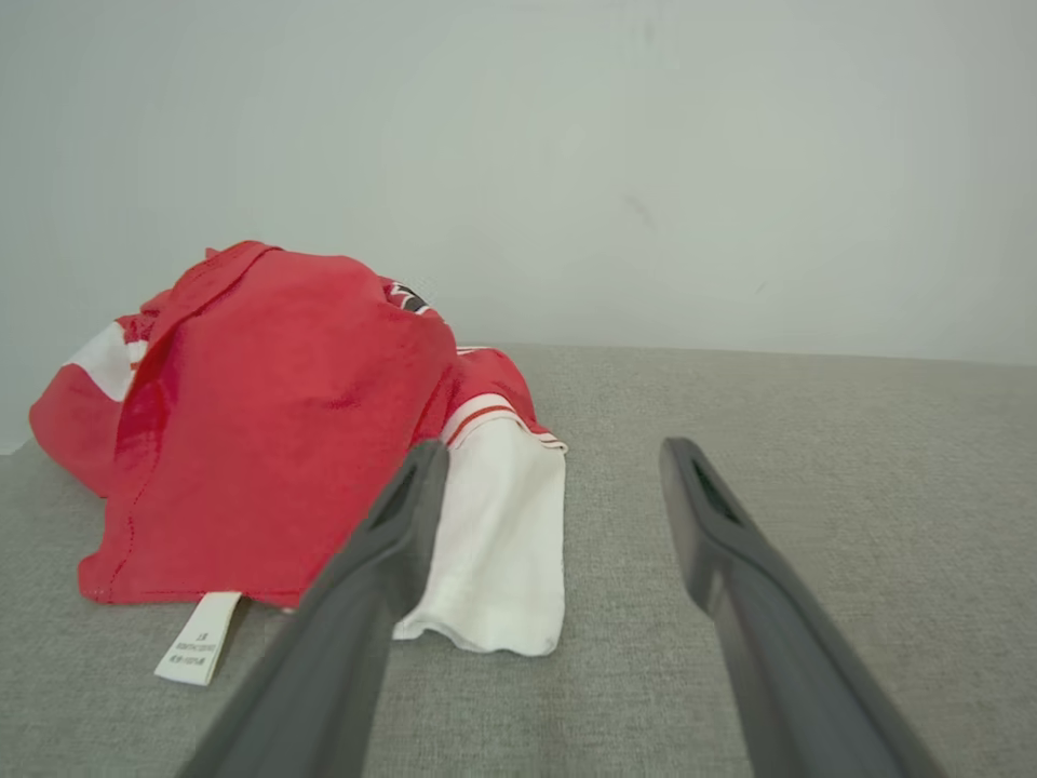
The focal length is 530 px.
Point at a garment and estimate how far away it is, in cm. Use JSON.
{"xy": [236, 414], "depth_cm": 20.8}
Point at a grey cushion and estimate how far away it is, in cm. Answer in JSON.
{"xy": [990, 504], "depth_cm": 25.1}
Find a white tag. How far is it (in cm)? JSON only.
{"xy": [192, 655], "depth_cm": 17.9}
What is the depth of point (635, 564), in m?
0.22
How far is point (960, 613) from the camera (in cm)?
19.8
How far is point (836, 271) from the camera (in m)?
0.61
